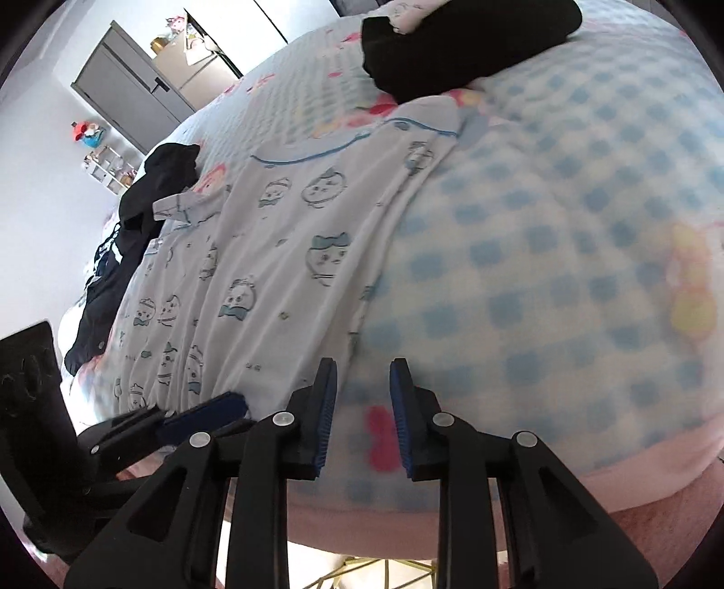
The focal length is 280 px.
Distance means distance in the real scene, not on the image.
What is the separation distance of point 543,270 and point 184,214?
1.169ft

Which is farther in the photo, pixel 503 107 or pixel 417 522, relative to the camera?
pixel 503 107

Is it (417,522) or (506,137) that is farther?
(506,137)

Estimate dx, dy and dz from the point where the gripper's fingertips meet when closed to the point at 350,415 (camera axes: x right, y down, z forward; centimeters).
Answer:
(-0.6, 2.4, 0.1)

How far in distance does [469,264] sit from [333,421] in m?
0.105

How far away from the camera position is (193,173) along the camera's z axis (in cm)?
46.8

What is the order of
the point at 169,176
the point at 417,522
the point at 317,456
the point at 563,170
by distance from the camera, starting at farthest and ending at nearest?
the point at 169,176 > the point at 563,170 > the point at 417,522 > the point at 317,456

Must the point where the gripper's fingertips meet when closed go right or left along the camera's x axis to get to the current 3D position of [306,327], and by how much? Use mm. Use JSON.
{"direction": "left", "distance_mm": 33}

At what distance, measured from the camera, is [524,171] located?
13.8 centimetres

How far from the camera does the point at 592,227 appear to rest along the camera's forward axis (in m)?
0.104

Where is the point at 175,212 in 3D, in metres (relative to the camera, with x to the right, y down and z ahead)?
(-0.212, -0.095, 0.259)

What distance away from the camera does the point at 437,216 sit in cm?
15.0

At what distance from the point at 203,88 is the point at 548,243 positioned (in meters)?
2.384

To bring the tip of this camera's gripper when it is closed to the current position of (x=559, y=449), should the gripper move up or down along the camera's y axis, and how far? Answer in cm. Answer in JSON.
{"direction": "down", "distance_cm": 2.7}

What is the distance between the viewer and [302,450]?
0.224 feet

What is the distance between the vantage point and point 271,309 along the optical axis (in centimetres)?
17.9

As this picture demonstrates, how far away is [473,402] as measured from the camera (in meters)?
0.106

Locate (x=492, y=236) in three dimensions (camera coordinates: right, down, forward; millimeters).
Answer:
(68, -30, 129)

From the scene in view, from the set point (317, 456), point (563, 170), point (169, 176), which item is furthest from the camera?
point (169, 176)

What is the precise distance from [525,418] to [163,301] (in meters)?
0.343

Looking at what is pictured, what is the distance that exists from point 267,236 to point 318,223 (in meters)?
0.059

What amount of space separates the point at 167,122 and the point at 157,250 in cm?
276.1

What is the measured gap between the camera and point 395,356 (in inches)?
5.14

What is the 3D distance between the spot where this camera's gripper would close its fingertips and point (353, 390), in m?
0.014

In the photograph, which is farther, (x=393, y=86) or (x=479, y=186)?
(x=393, y=86)

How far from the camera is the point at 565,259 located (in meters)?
0.106

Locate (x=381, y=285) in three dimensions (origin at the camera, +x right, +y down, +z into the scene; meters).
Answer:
(0.012, -0.005, 0.149)
